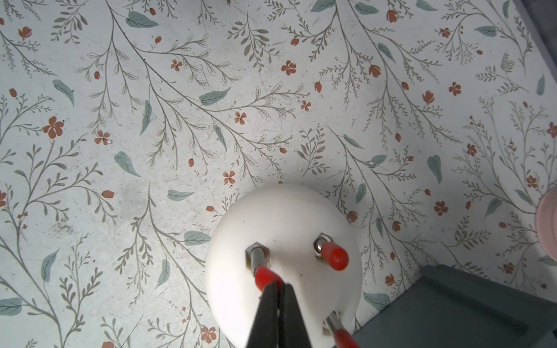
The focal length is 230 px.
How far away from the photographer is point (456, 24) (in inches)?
11.44

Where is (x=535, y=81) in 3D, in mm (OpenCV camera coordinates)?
(348, -117, 298)

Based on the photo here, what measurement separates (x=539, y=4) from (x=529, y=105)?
0.140 m

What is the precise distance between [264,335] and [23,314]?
0.923ft

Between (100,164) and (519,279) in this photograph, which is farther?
(519,279)

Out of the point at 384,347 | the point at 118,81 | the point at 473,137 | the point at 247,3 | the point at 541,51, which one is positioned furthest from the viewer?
the point at 541,51

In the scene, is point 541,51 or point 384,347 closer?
point 384,347

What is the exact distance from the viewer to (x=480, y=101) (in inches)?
11.25

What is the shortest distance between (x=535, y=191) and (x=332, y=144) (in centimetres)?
27.3

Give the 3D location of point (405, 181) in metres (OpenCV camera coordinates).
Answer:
(0.151, 0.007, 0.266)

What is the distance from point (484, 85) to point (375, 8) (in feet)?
0.560

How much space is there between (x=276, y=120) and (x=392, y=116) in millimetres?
141

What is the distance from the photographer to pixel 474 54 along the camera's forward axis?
0.952ft

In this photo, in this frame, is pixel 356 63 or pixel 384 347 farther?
pixel 356 63

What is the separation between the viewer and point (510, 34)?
0.981 feet

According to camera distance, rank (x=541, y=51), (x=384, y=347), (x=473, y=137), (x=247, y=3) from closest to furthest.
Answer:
1. (x=384, y=347)
2. (x=247, y=3)
3. (x=473, y=137)
4. (x=541, y=51)

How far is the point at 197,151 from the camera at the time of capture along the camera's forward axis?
0.241 metres

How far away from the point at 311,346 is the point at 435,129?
0.971 ft

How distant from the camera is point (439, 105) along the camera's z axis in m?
0.278

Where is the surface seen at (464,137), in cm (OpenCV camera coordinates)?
(23.4, -4.3, 27.9)

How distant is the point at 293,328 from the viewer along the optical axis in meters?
0.070

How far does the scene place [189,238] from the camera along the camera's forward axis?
0.766ft

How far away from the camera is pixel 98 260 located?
222 millimetres
